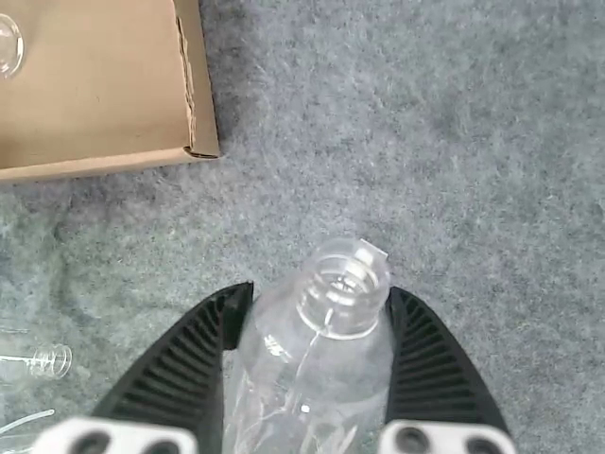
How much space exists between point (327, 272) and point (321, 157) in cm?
13.0

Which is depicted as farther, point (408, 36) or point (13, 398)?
point (13, 398)

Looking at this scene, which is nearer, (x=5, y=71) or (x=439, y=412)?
(x=439, y=412)

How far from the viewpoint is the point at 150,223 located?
0.820ft

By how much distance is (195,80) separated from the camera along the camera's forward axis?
199 millimetres

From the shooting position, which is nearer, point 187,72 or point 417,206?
point 187,72

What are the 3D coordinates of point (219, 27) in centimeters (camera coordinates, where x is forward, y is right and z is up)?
(23.9, -5.1, 11.2)

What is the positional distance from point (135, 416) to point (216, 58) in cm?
20.9

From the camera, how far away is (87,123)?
0.25 metres

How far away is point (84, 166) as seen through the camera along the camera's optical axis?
196mm

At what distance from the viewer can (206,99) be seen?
0.22 metres

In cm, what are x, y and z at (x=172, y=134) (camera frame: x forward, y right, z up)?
(24.3, -7.9, 5.3)

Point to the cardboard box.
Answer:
[105, 156]

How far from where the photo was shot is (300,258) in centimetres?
24.5

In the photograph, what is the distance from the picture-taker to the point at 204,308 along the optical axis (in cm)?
11.7

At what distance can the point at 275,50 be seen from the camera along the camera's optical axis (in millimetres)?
238

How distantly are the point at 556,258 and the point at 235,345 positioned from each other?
19.4 cm

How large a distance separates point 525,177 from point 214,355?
0.661 feet
